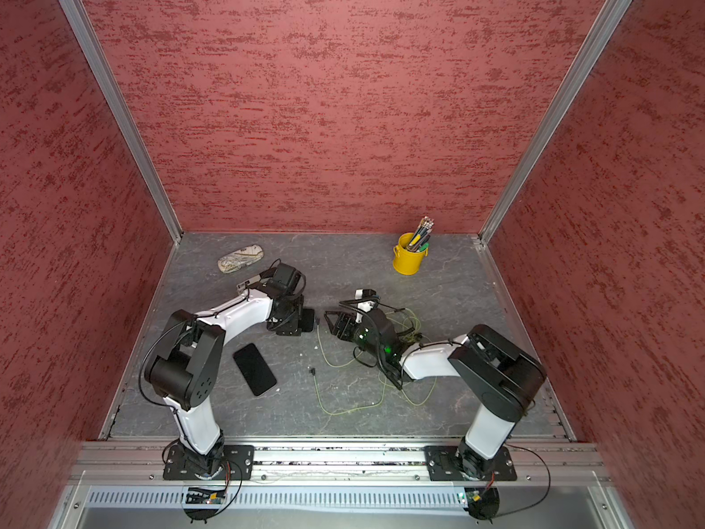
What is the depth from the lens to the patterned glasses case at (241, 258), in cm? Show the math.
Physical span ≈ 16.5 cm
Edges: (219, 267), (263, 248)
Span in pixels = √((263 − 219)² + (267 − 248)²) = 48 px
Focal length ≈ 320 px
Depth = focal length × physical span / span in pixels = 320 × 16.5 / 48 = 110.0 cm
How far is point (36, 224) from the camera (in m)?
0.64
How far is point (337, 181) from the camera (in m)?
1.08
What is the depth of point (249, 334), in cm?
97.2
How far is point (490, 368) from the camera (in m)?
0.50
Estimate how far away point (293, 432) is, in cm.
80.2
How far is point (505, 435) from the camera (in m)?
0.56
